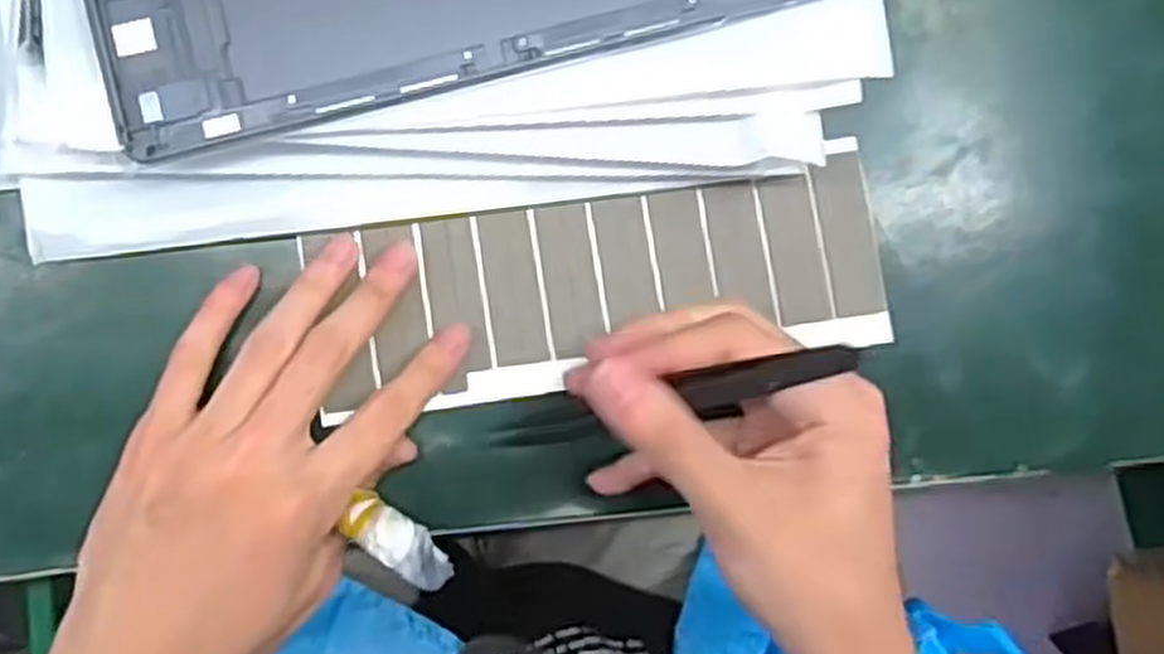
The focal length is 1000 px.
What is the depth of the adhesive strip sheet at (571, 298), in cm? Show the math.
Opposite edges: (324, 418), (892, 328)
Physical span ≈ 21.7 cm
Apparent span = sqrt((892 - 324)^2 + (418 - 328)^2) = 575 px
Depth = focal length * physical span / apparent span = 1000 * 21.7 / 575 = 37.7 cm
